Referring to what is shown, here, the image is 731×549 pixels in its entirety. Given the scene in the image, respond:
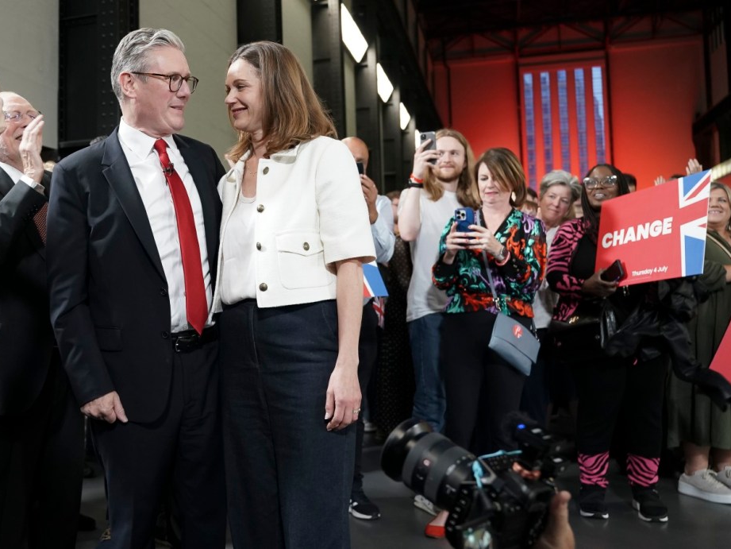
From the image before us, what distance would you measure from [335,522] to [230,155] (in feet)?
3.16

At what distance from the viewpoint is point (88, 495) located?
3.27 metres

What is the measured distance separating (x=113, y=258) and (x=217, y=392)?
0.41 m

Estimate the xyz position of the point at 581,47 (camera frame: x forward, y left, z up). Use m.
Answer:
(16.21, -5.35, 5.63)

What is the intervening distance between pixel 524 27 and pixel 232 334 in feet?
53.8

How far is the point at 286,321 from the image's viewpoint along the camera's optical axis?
1.47 m

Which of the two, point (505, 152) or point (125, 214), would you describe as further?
point (505, 152)

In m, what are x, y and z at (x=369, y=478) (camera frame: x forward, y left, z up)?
(3.56, -0.02, -1.11)

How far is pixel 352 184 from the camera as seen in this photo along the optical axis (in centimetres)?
155

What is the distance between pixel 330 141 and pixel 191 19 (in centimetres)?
367

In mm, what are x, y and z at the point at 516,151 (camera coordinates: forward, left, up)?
(16413, -3787, 3090)

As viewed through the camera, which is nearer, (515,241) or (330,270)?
(330,270)

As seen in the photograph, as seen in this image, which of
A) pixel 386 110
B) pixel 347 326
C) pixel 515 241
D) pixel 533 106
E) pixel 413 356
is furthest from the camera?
pixel 533 106

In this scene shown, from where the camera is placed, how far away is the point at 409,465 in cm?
109

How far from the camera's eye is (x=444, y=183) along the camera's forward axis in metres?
3.01

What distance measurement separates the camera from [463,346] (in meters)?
2.54

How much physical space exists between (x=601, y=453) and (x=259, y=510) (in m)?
1.90

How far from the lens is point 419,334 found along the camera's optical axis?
9.94 ft

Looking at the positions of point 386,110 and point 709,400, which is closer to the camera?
point 709,400

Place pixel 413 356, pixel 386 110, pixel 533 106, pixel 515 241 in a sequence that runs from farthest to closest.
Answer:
1. pixel 533 106
2. pixel 386 110
3. pixel 413 356
4. pixel 515 241

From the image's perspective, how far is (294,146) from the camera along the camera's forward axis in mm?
1591

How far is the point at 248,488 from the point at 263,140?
839mm

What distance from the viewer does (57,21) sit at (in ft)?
12.2
